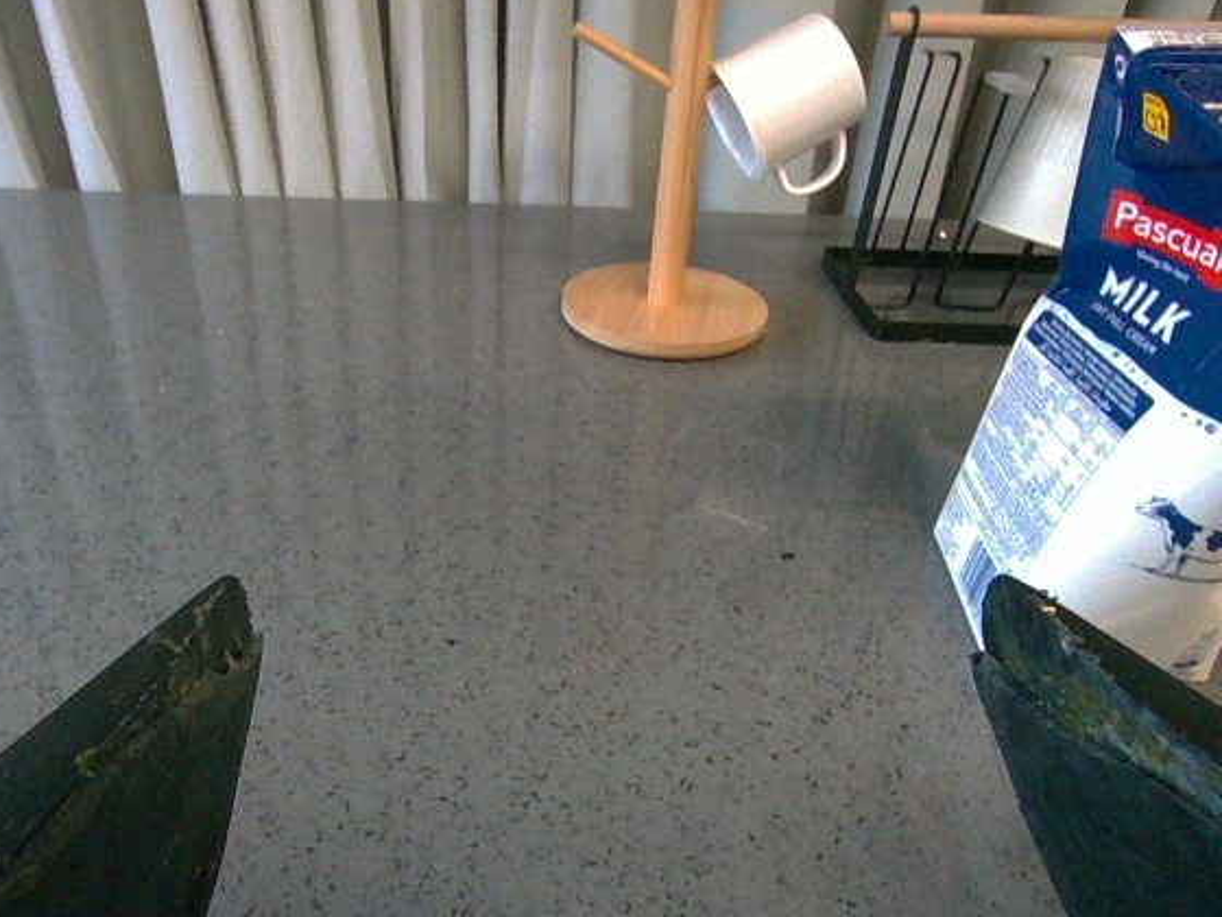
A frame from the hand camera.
(1) Should the photographer's focus distance for the milk be set nearer or farther compared with that for the wooden mug tree? Format: JSON
Solution: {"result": "nearer"}
(2) If someone pokes the left side of the wooden mug tree from the camera's perspective, does it slide farther or closer with respect to the milk? Format: JSON
Solution: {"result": "closer"}
(3) Working right-to-left across the frame, which of the milk and the wooden mug tree gets handled last, the wooden mug tree or the milk? Format: JSON
Solution: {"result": "the wooden mug tree"}
